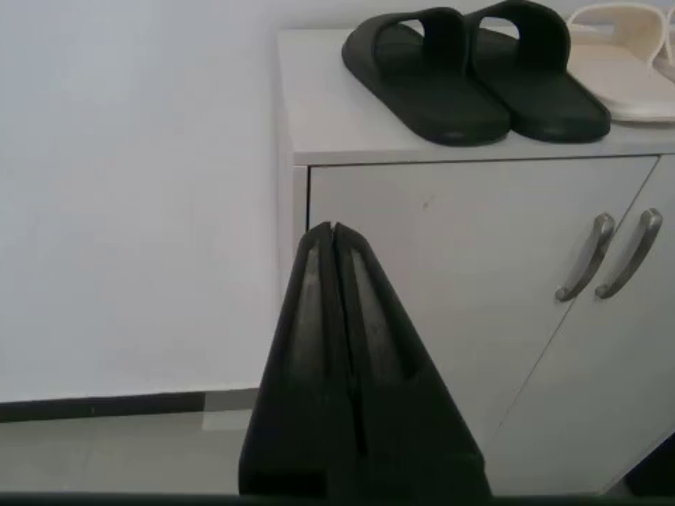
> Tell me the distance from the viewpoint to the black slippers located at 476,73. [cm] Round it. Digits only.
39
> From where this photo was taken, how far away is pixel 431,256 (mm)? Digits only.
389
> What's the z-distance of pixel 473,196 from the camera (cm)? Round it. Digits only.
35
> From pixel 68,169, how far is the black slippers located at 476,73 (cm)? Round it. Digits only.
54
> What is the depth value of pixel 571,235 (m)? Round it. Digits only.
0.40
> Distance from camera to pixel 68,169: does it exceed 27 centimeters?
yes
